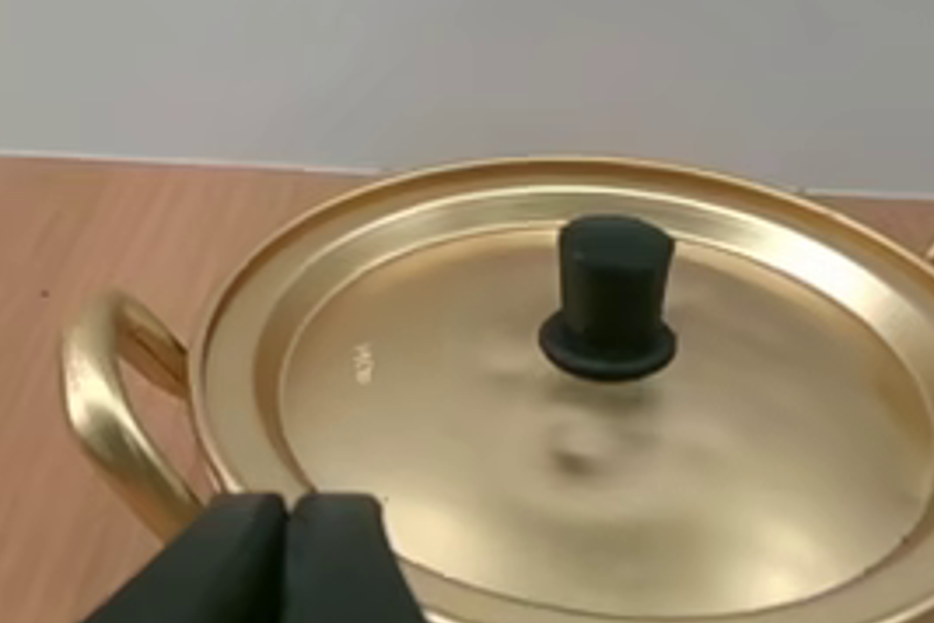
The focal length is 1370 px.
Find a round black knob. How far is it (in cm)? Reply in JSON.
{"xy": [606, 334], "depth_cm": 26.7}
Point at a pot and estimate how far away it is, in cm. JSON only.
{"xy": [701, 442], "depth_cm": 25.2}
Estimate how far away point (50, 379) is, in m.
0.386
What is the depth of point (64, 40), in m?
0.483
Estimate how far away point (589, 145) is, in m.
0.496
